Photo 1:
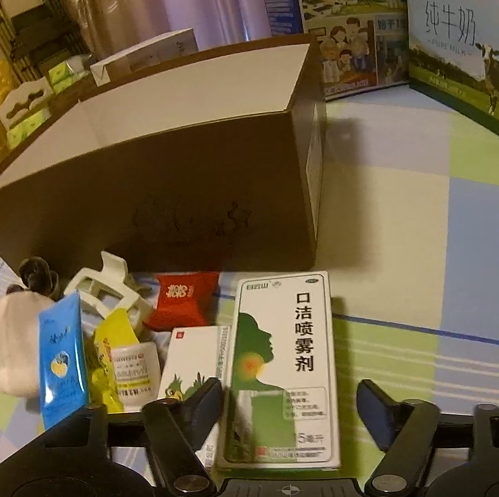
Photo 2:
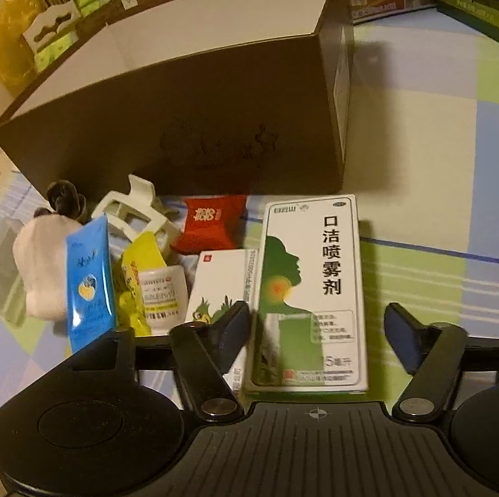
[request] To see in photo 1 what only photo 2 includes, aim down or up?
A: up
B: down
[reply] B
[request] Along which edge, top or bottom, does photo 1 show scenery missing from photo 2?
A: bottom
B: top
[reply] B
